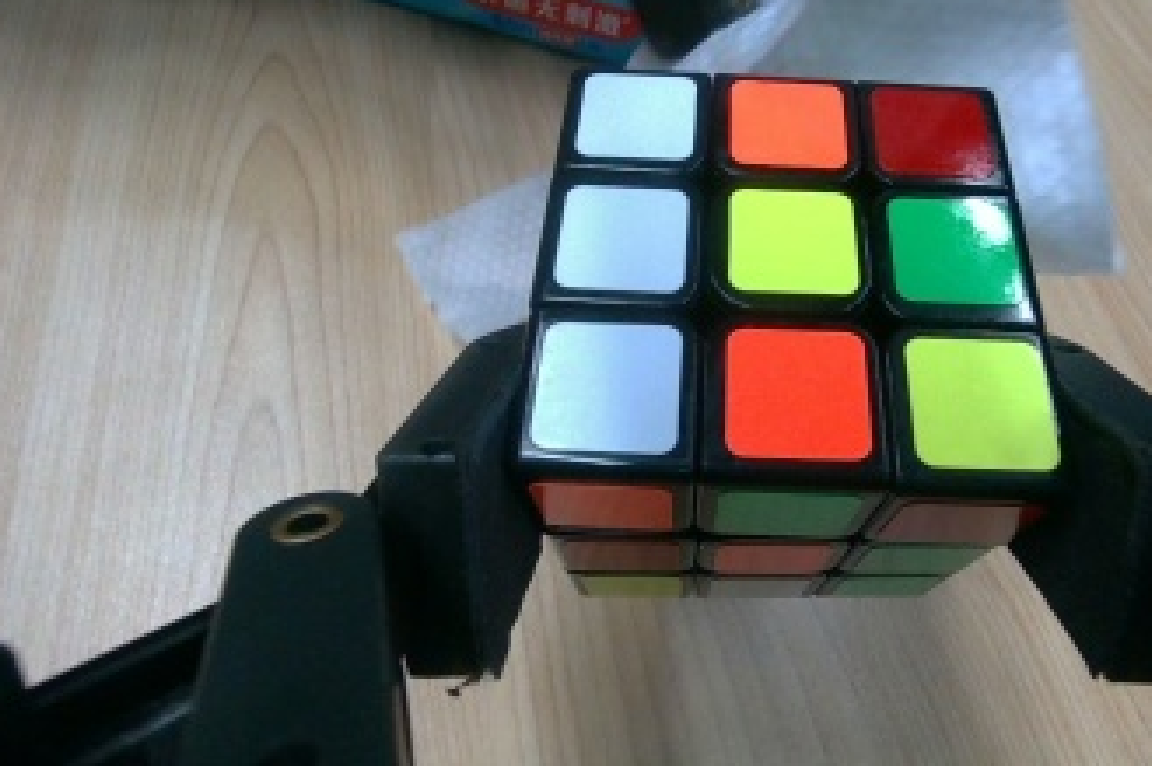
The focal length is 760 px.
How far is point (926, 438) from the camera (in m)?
0.068
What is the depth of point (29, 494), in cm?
16.1
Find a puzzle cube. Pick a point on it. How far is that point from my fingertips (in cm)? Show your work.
Where the fingertips would meet: at (752, 390), depth ≈ 11.2 cm
Puzzle cube: at (789, 278), depth ≈ 7.5 cm
Ahead = object depth - fingertip depth = 7.5 - 11.2 = -3.7 cm
Right of the fingertips ≈ 0.1 cm
Down from the fingertips ≈ -1.3 cm
Total distance = √(ahead² + right² + down²) = √((-3.7)² + 0.1² + (-1.3)²) = 3.9 cm
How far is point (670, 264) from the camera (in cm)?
7.6
